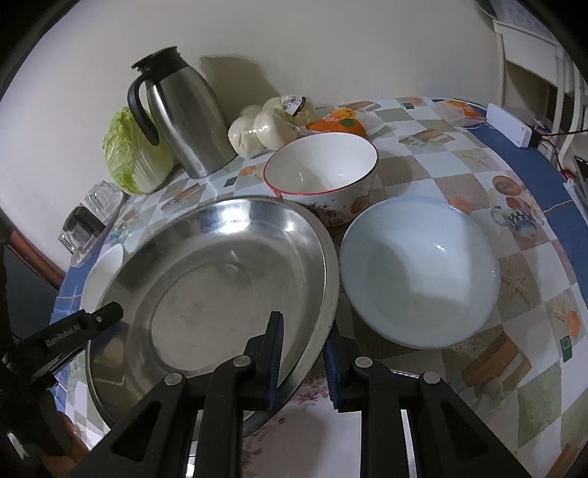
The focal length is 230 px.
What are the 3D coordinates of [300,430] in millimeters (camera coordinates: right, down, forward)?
(2, 121, 127)

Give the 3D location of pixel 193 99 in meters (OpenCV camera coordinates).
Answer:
(-0.179, -0.274, 0.286)

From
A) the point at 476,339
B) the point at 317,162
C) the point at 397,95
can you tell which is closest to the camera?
the point at 476,339

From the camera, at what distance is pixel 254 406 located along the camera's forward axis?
65 millimetres

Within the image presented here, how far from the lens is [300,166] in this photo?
0.25 m

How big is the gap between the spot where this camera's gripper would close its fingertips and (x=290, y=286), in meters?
0.04

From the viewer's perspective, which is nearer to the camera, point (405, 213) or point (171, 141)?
point (405, 213)

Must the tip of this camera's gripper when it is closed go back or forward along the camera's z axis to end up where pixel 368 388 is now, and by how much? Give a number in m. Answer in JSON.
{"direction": "back", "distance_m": 0.064}

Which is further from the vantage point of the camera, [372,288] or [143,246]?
[143,246]

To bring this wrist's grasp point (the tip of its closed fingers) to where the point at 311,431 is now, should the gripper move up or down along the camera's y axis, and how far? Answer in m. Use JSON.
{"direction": "down", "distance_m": 0.085}

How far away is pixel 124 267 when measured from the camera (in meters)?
0.20

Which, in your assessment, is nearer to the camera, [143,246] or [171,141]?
[143,246]

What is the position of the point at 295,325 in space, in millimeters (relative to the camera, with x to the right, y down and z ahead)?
(-2, 45, 149)

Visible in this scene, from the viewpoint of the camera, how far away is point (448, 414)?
49 mm

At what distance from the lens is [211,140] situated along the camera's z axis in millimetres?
348

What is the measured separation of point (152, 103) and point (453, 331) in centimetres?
49.5

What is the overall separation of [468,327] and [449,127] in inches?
14.93

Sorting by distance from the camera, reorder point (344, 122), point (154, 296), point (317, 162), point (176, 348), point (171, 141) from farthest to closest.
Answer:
point (171, 141)
point (344, 122)
point (317, 162)
point (154, 296)
point (176, 348)

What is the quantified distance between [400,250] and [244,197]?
14.9 cm

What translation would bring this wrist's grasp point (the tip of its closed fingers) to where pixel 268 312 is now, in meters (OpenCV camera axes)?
(-0.023, 0.003, 0.036)

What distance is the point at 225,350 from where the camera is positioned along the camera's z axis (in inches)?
6.19

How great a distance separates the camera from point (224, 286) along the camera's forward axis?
0.19 meters

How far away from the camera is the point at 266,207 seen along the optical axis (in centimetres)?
19.5

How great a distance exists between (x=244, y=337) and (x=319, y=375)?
6.2 centimetres

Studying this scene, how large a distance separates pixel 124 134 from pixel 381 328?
50.9 centimetres

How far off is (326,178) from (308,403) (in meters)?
0.24

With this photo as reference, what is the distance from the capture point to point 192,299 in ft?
0.64
